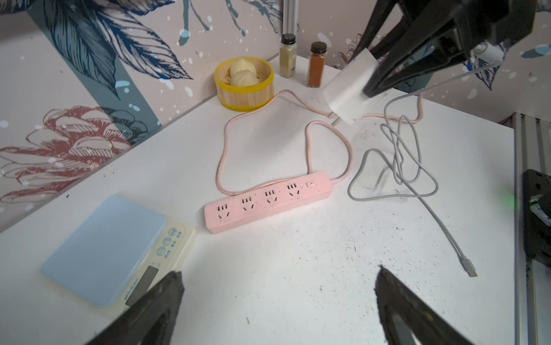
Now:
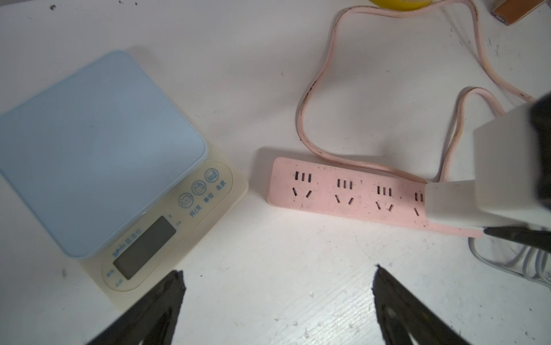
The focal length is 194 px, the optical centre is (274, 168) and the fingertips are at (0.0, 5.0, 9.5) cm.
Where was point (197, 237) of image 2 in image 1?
[171, 267]
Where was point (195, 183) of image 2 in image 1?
[164, 240]
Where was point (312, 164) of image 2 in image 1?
[225, 199]
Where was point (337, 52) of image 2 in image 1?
[229, 142]
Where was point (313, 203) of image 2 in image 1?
[231, 217]
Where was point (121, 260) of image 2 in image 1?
[129, 300]
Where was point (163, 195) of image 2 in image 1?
[147, 254]
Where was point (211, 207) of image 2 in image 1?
[176, 248]
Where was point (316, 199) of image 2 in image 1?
[232, 214]
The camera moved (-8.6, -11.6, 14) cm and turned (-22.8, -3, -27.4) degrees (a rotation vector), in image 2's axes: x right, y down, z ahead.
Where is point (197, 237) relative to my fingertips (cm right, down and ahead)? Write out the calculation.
In image 1: (171, 267)
Lens distortion: small
With the camera's turn undone = (171, 267) rotated by (22.8, 3, 27.4) degrees = (176, 135)
Parallax in y = 135 - 237 = -102 px
Pixels from centre = 135 - 168 = -33 px
Depth = (focal length × move down - pixels from centre × move ahead) / parallax = (194 × (-11.6) - (-33) × 14) / (-102) = (-2250.4 - (-462)) / (-102) = -1788.4 / (-102) = 17.5 cm
Right of the camera ≈ -7.0 cm
Down from the camera ≈ 5.8 cm
From the fingertips = (right, down, depth) - fingertips = (-7.0, 5.8, 17.5) - (0.0, 5.0, 9.5) = (-7.0, 0.8, 8.0) cm
If I closed now, would that point be between the fingertips? no
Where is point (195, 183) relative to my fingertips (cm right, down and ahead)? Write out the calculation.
In image 1: (164, 240)
Lens distortion: small, but non-square pixels can throw off triangulation
Depth by eye ≈ 17.4 cm
Right of the camera = (x - centre x) × depth / focal length = (195 - 274) × 17.4 / 194 = -7.1 cm
Down from the camera = (y - centre y) × depth / focal length = (183 - 168) × 17.4 / 194 = 1.3 cm
From the fingertips = (right, down, depth) - fingertips = (-7.1, 1.3, 17.4) - (0.0, 5.0, 9.5) = (-7.1, -3.7, 7.9) cm
If I closed now, would that point be between the fingertips? no
